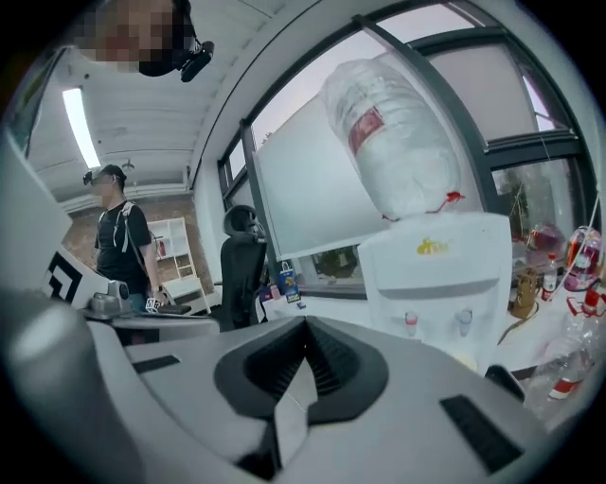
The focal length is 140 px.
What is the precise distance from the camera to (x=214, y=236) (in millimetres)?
1884

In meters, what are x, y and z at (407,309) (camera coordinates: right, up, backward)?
(0.235, -0.148, -0.275)

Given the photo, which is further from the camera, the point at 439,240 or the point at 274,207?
the point at 274,207

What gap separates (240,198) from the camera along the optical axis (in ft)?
5.987

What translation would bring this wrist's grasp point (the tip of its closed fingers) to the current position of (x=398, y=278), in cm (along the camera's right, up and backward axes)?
(18.9, -1.1, -14.4)

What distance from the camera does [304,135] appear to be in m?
1.002

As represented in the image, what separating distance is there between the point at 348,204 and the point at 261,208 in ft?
3.095

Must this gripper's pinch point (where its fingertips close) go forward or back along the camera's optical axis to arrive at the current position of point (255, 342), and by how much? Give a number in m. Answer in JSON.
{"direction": "back", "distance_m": 0.042}

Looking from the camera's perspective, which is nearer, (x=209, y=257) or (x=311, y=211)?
(x=311, y=211)

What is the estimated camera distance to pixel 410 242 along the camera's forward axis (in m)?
0.227

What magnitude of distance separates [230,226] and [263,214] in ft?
2.759

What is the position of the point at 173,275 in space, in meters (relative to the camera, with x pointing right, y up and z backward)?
(-2.458, -0.556, -2.085)

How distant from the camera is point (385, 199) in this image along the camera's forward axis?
31.8cm

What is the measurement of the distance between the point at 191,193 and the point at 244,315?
3.062 metres

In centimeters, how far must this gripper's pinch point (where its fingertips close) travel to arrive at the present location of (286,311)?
107.1

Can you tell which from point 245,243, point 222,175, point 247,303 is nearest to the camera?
point 245,243

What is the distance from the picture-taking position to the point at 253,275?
0.873 metres

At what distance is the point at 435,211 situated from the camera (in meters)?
0.236

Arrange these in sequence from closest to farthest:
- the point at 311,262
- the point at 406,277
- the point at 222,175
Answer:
the point at 406,277, the point at 311,262, the point at 222,175

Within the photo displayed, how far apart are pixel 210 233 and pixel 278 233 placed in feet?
4.164

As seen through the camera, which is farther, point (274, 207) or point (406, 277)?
point (274, 207)

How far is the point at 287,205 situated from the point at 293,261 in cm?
56.8

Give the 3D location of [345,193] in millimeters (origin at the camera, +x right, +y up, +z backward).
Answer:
(266, 355, -918)

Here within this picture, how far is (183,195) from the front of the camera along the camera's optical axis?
7.699 feet

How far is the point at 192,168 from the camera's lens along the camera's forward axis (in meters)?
2.016

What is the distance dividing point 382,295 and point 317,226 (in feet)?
2.900

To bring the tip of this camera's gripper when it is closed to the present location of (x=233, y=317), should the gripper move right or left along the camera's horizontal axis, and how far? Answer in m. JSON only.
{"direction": "left", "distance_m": 0.366}
